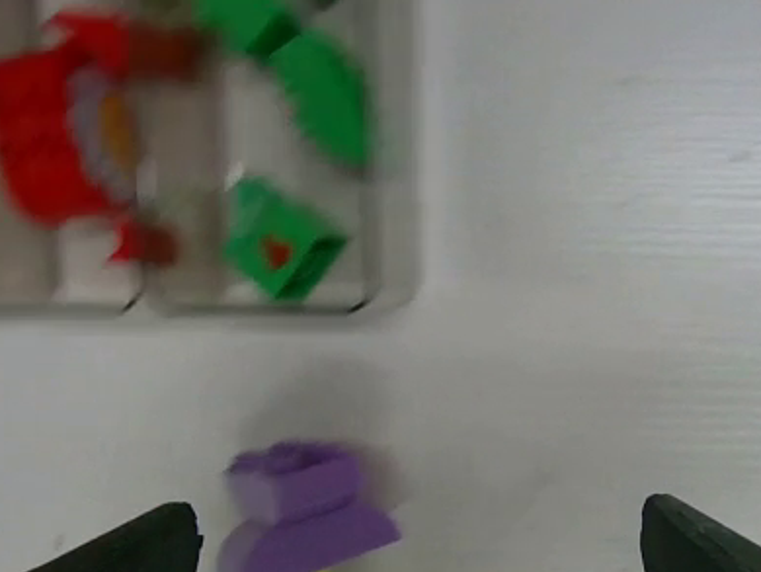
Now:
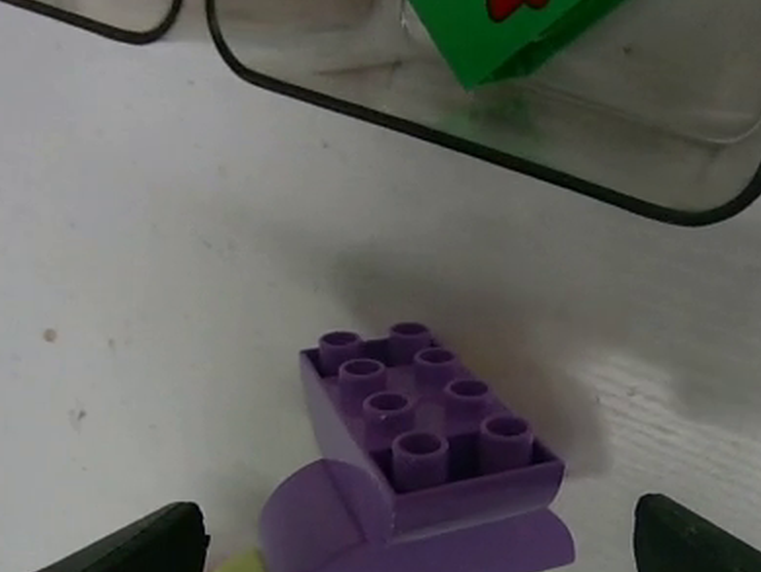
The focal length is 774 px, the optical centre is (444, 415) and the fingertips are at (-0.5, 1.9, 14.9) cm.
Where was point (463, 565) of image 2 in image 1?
[334, 544]
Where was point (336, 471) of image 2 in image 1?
[253, 519]
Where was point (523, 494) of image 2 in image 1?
[346, 476]
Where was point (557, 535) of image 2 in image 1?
[384, 524]
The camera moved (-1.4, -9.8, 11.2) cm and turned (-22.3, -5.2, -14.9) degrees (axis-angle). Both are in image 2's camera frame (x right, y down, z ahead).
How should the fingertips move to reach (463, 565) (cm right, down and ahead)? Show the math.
Same point in image 1: (334, 544)
Lens distortion: small
Corrected for the turn = (334, 544) rotated by (22.3, 5.2, 14.9) degrees = (414, 218)
Disparity in y = 218 − 565 = -347 px
Pixels from centre = 218 − 415 = -197 px
Depth = (focal length × move down − pixels from centre × move ahead) ÷ disparity = (774 × (-9.8) − (-197) × 11.2) ÷ (-347) = (-7585.2 − (-2206.4)) ÷ (-347) = -5378.8 ÷ (-347) = 15.5 cm
Right of the camera = (x − centre x) × depth ÷ focal length = (463 − 444) × 15.5 ÷ 774 = 0.4 cm
Down from the camera = (y − centre y) × depth ÷ focal length = (565 − 415) × 15.5 ÷ 774 = 3.0 cm
Offset = (right, down, depth) − fingertips = (0.4, 3.0, 15.5) − (-0.5, 1.9, 14.9) = (0.9, 1.1, 0.6) cm
Between the fingers? maybe
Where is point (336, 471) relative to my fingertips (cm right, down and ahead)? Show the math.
Same point in image 1: (253, 519)
Lens distortion: small
Corrected for the turn = (253, 519) rotated by (22.3, 5.2, 14.9) degrees = (340, 172)
Disparity in y = 172 − 471 = -299 px
Pixels from centre = 172 − 415 = -243 px
Depth = (focal length × move down − pixels from centre × move ahead) ÷ disparity = (774 × (-9.8) − (-243) × 11.2) ÷ (-299) = (-7585.2 − (-2721.6)) ÷ (-299) = -4863.6 ÷ (-299) = 16.3 cm
Right of the camera = (x − centre x) × depth ÷ focal length = (336 − 444) × 16.3 ÷ 774 = -2.3 cm
Down from the camera = (y − centre y) × depth ÷ focal length = (471 − 415) × 16.3 ÷ 774 = 1.2 cm
Offset = (right, down, depth) − fingertips = (-2.3, 1.2, 16.3) − (-0.5, 1.9, 14.9) = (-1.8, -0.7, 1.4) cm
Between the fingers? maybe
